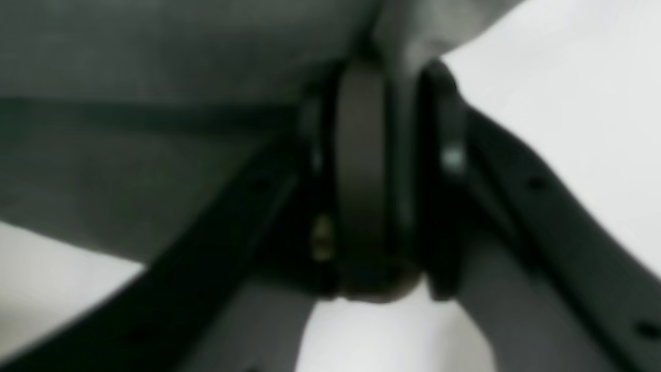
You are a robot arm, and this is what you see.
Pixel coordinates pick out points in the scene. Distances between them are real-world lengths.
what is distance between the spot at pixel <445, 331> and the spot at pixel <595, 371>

Approx. 8.5cm

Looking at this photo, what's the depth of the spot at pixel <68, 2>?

Approx. 13.5cm

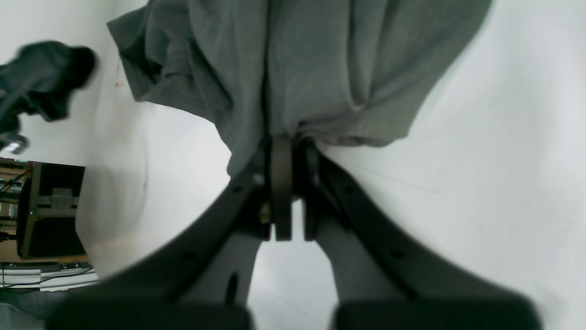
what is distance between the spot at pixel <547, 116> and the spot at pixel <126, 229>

Approx. 49.7cm

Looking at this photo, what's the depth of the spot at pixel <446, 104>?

Approx. 12.4cm

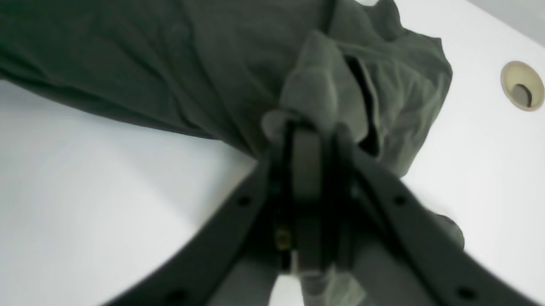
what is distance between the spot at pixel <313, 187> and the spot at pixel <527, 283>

Approx. 36.0cm

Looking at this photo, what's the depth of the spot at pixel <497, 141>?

Approx. 37.4cm

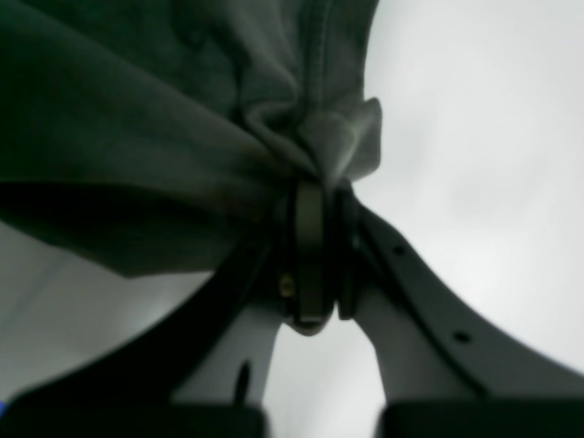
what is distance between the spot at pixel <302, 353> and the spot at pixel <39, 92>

Approx. 15.8cm

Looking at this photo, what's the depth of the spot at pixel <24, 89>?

Approx. 13.0cm

